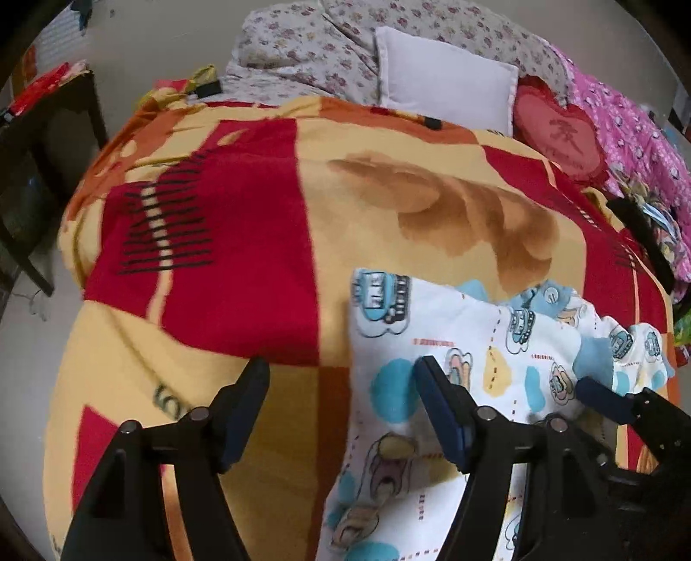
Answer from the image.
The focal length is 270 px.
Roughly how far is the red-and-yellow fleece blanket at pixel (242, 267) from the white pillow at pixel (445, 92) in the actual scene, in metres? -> 0.602 m
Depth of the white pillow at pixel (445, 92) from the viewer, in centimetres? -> 45.4 cm
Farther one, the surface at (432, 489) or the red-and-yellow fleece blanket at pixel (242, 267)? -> The red-and-yellow fleece blanket at pixel (242, 267)
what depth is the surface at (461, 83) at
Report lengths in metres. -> 0.446 m
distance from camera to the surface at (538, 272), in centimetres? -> 16.9 cm
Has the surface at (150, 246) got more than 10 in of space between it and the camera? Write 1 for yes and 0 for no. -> 0
